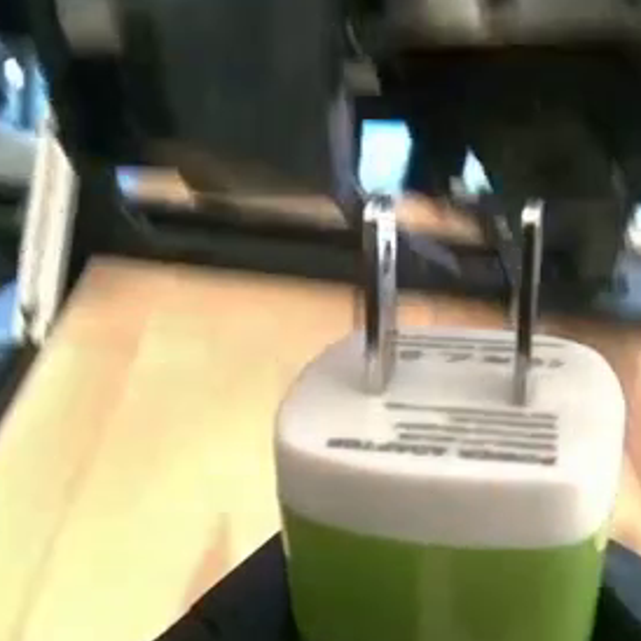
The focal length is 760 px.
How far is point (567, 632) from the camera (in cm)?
7.1
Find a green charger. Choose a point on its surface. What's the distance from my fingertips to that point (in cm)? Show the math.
Where the fingertips would meet: pixel (441, 539), depth ≈ 10.9 cm
Green charger: pixel (450, 550), depth ≈ 6.6 cm
Ahead = object depth - fingertip depth = 6.6 - 10.9 = -4.3 cm
Right of the fingertips ≈ -0.3 cm
Down from the fingertips ≈ -0.6 cm
Straight-line distance = √(ahead² + right² + down²) = √((-4.3)² + (-0.3)² + (-0.6)²) = 4.4 cm
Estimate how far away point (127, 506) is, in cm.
35.8
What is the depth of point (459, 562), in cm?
6.6
